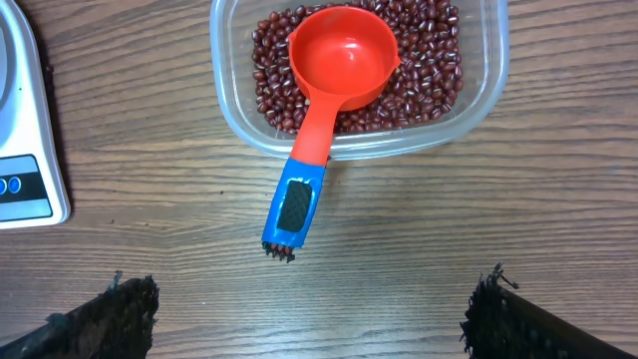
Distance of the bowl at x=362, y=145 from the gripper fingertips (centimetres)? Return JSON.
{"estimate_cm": 10.3}

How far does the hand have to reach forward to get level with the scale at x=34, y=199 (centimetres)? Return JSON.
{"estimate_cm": 16.9}

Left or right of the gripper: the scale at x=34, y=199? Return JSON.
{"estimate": "left"}

